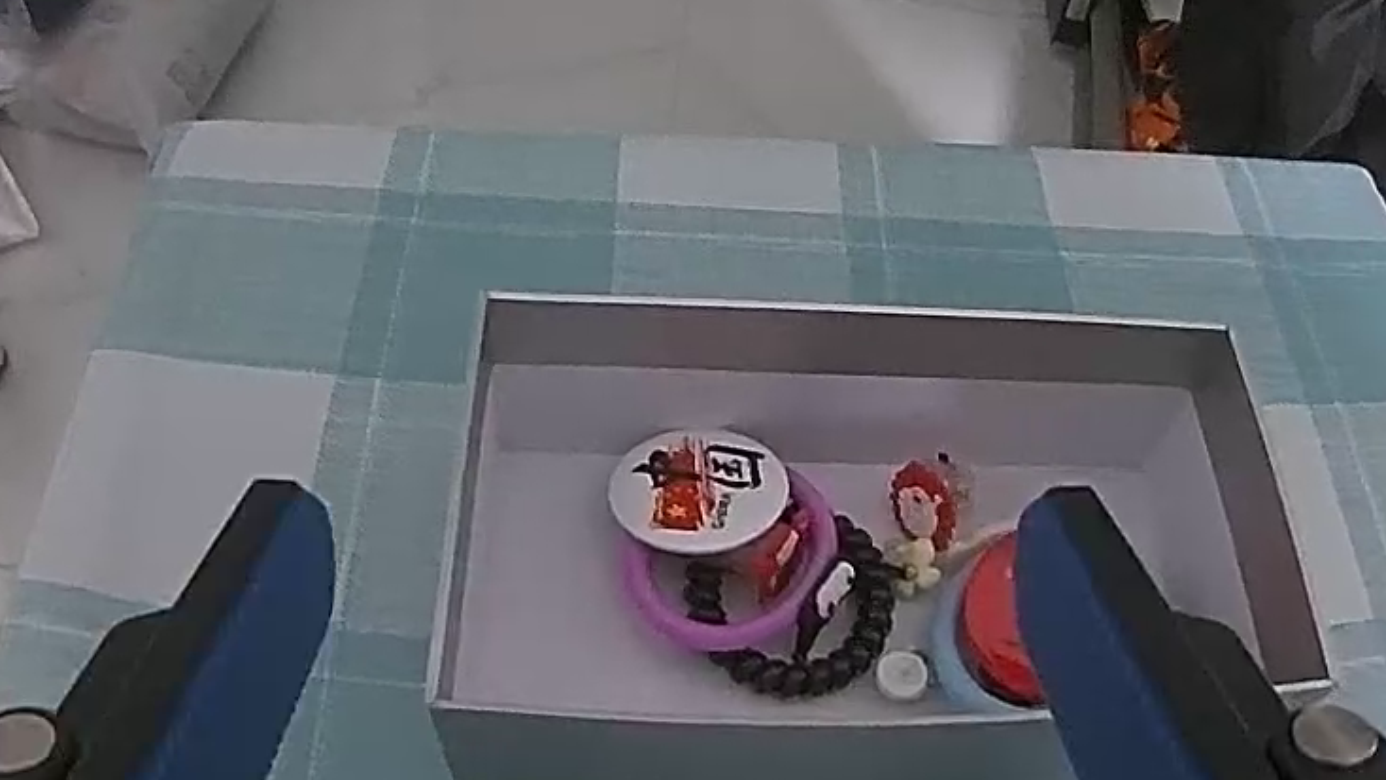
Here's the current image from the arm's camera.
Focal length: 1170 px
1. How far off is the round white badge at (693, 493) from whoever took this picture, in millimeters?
About 265 mm.
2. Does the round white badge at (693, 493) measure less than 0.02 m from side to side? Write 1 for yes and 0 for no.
0
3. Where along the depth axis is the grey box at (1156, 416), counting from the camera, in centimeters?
About 28.1 cm.
